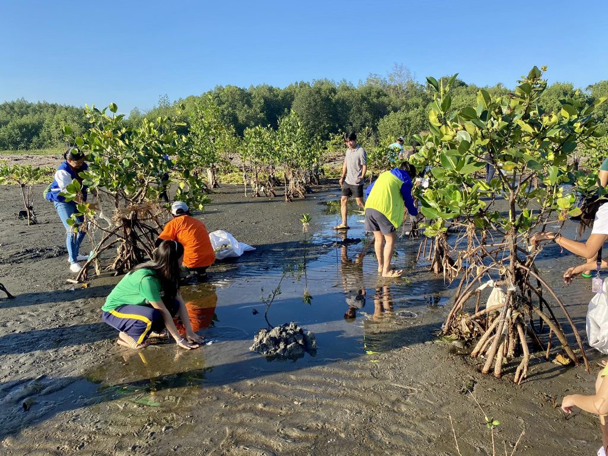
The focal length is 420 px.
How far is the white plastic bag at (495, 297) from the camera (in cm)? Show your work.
Edges: (495, 286), (495, 306)
Real size ≈ 17.6 cm
Size in pixels = 306 - 286 = 20 px
Distance from the camera = focal length * real size / size in pixels = 420 * 17.6 / 20 = 369.6 cm
